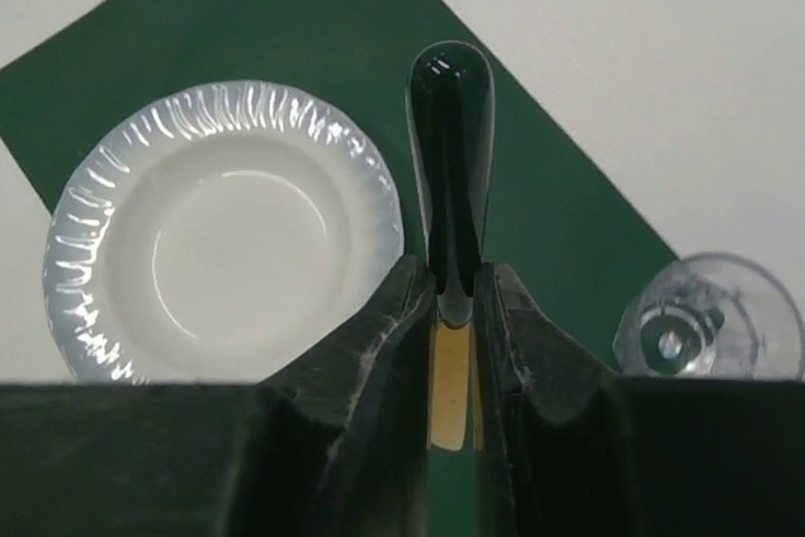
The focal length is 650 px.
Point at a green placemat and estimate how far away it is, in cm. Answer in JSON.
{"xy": [287, 0], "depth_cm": 46.6}
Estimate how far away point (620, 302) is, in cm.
40.7
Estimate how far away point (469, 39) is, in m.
0.456
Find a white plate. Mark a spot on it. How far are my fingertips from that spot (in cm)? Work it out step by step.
Where the fingertips would meet: at (455, 270), depth ≈ 14.9 cm
White plate: at (225, 245), depth ≈ 41.0 cm
Forward = object depth − fingertip depth = 41.0 − 14.9 = 26.1 cm
Right of the fingertips ≈ -15.0 cm
Down from the fingertips ≈ 1.6 cm
Total distance = √(forward² + right² + down²) = √(26.1² + (-15.0)² + 1.6²) = 30.1 cm
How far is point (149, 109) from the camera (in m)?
0.402
